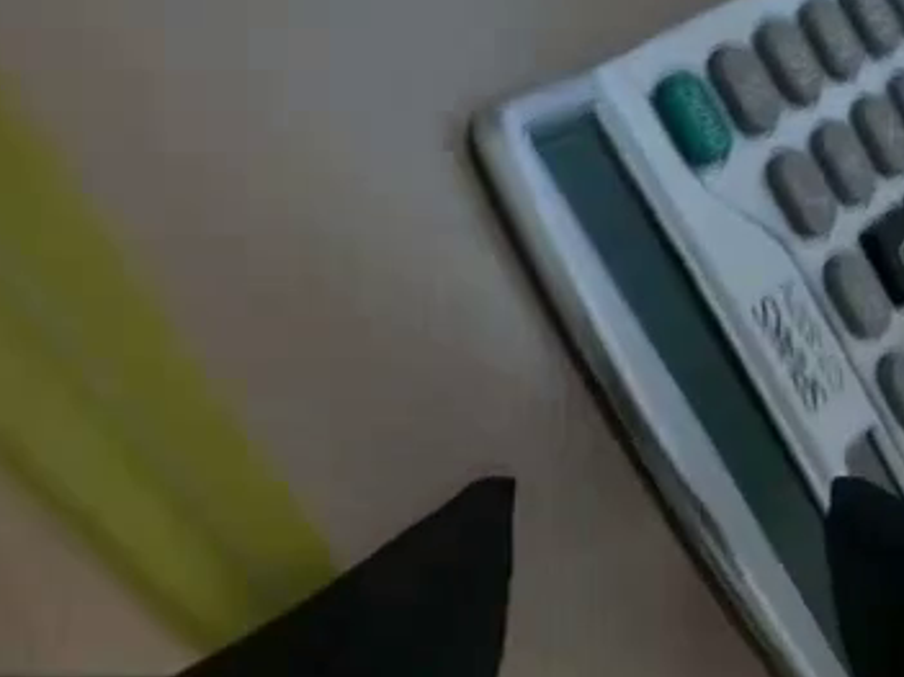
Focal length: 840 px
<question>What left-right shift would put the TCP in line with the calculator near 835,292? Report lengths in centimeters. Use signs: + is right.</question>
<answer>4.8</answer>
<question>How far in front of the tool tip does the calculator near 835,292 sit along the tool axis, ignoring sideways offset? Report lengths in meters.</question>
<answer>0.092</answer>
